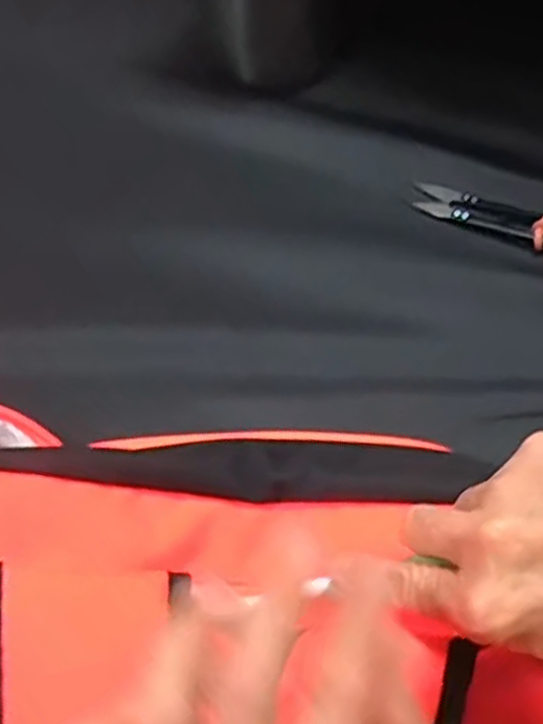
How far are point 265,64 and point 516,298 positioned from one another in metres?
0.242

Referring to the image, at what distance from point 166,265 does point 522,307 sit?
0.214m

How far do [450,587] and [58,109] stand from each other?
499 millimetres

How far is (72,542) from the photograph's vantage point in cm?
34.7

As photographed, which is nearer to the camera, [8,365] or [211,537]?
[211,537]

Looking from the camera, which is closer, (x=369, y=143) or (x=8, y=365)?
(x=8, y=365)

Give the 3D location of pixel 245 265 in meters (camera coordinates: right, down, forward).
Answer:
(-0.015, -0.056, 0.502)

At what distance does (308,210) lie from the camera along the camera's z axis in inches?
20.11

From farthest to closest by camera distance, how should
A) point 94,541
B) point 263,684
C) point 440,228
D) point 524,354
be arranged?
point 440,228 > point 524,354 > point 94,541 > point 263,684

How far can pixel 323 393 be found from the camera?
453 millimetres

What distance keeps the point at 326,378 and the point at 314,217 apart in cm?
10.8

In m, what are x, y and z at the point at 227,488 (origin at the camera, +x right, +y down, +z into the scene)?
(-0.020, 0.058, 0.369)

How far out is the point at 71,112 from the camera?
0.642 meters

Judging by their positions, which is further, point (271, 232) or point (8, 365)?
point (271, 232)

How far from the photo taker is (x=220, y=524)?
35.9 centimetres

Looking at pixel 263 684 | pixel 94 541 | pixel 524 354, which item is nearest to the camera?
pixel 263 684

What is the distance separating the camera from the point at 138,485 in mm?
371

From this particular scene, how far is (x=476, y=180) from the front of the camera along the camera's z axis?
0.511 metres

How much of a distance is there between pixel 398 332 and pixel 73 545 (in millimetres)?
222

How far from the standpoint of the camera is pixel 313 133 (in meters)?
0.540

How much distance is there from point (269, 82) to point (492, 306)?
0.756 feet

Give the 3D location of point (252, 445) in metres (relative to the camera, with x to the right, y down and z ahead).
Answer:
(-0.009, 0.040, 0.386)

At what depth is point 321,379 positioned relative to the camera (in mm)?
458
